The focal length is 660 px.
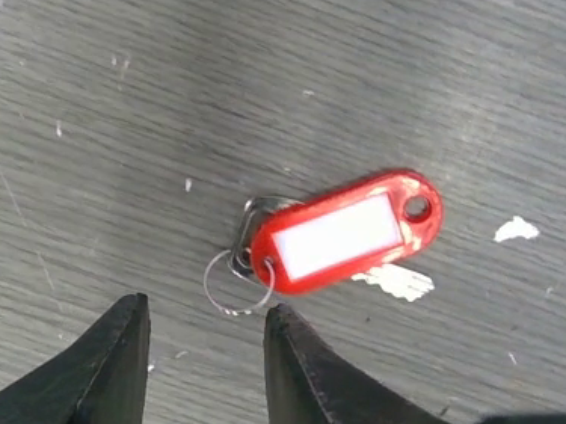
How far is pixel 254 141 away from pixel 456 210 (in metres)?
0.053

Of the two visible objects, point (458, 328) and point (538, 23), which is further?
point (458, 328)

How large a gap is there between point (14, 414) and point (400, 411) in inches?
1.96

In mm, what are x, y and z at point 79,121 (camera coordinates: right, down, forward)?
(-50, -22, 156)

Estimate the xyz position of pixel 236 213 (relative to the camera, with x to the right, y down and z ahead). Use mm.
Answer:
(-12, 0, 166)

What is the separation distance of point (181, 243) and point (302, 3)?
0.215 feet

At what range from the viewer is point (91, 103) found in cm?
15.5

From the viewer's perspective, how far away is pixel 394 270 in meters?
0.172

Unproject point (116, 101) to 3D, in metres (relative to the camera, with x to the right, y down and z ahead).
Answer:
(-0.040, -0.026, 0.155)

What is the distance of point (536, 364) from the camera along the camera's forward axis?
0.183 meters

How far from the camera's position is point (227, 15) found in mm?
149

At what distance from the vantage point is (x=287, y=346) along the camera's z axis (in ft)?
0.368

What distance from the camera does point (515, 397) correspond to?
0.187 m

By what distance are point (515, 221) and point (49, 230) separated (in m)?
0.119

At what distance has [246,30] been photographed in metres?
0.151

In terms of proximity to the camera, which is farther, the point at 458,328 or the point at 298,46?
the point at 458,328

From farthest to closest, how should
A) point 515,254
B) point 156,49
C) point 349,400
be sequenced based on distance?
point 515,254 > point 156,49 > point 349,400

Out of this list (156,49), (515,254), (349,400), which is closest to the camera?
(349,400)

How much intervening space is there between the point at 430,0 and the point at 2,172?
4.34 inches

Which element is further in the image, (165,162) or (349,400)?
(165,162)

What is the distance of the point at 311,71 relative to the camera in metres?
0.154

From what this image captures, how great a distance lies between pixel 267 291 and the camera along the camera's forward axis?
0.173 meters

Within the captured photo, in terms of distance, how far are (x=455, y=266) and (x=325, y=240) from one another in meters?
0.037
